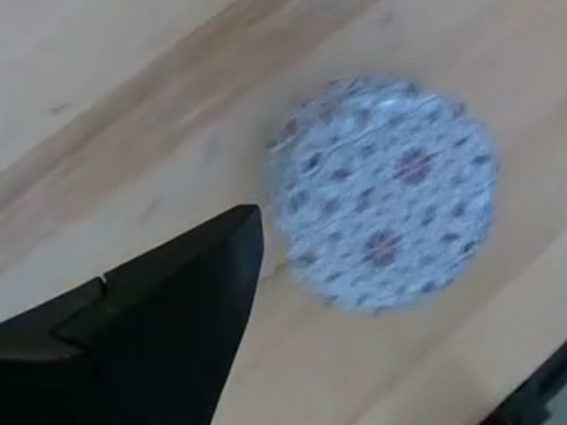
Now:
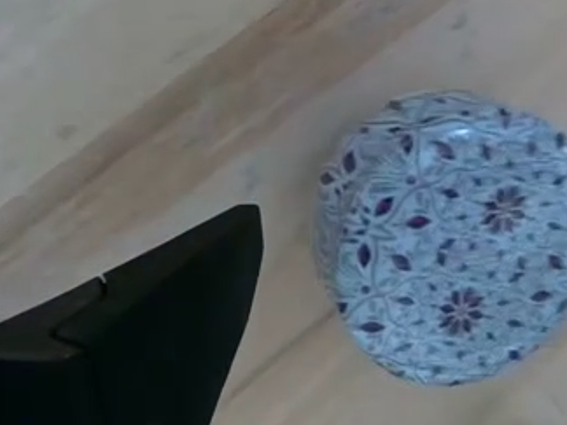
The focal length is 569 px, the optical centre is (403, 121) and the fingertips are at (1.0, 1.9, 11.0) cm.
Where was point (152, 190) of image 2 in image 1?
[130, 158]
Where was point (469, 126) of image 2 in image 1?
[383, 98]
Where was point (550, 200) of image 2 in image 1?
[453, 158]
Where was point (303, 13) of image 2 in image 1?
[254, 10]
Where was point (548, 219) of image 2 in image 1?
[452, 174]
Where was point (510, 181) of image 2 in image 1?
[417, 142]
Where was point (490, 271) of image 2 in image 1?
[405, 216]
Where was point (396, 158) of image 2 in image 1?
[323, 123]
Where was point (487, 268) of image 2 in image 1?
[402, 212]
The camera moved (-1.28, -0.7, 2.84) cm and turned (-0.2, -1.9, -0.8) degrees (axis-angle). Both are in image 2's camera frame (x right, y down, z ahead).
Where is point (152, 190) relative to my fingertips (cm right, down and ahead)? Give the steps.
Same point in image 1: (130, 158)
Lens distortion: small
Corrected for the turn = (130, 158) rotated by (0.2, 1.9, 0.8) degrees = (152, 152)
Parallax in y = 152 − 190 = -38 px
Pixels from centre = 152 − 121 = 31 px
Depth = (focal length × move down − pixels from centre × move ahead) / parallax = (569 × (-0.7) − 31 × 2.84) / (-38) = (-398.3 − 88.04) / (-38) = -486.34 / (-38) = 12.8 cm
Right of the camera = (x − centre x) × depth / focal length = (152 − 403) × 12.8 / 569 = -5.6 cm
Down from the camera = (y − centre y) × depth / focal length = (190 − 121) × 12.8 / 569 = 1.6 cm
Offset = (right, down, depth) − fingertips = (-5.6, 1.6, 12.8) − (1.0, 1.9, 11.0) = (-6.6, -0.3, 1.8) cm
Between the fingers? no
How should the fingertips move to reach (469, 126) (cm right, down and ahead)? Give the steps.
Same point in image 1: (383, 98)
Lens distortion: small
Corrected for the turn = (383, 98) rotated by (0.2, 1.9, 0.8) degrees = (402, 96)
Parallax in x = 402 − 469 = -67 px
Pixels from centre = 402 − 403 = -1 px
Depth = (focal length × move right − pixels from centre × move ahead) / parallax = (569 × (-1.28) − (-1) × 2.84) / (-67) = (-728.32 − (-2.84)) / (-67) = -725.48 / (-67) = 10.8 cm
Right of the camera = (x − centre x) × depth / focal length = (469 − 403) × 10.8 / 569 = 1.3 cm
Down from the camera = (y − centre y) × depth / focal length = (126 − 121) × 10.8 / 569 = 0.1 cm
Offset = (right, down, depth) − fingertips = (1.3, 0.1, 10.8) − (1.0, 1.9, 11.0) = (0.3, -1.8, -0.2) cm
Between the fingers? maybe
